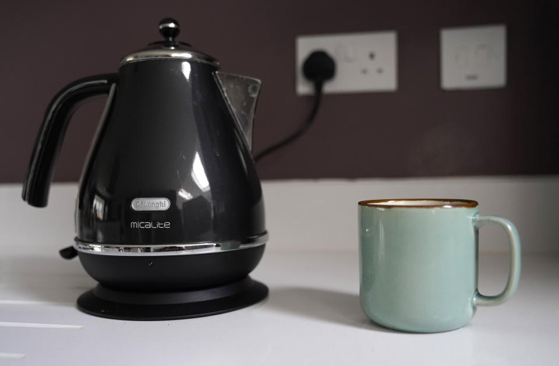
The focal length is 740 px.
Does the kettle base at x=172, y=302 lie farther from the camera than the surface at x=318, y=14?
Nope
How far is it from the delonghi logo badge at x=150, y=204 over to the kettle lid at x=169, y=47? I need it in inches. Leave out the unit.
5.7
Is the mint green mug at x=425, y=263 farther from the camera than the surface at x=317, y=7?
Nope
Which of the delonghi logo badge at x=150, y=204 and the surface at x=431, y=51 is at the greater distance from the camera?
surface at x=431, y=51
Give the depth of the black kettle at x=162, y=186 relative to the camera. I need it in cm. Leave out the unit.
61.9
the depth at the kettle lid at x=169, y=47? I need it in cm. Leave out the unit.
66.2
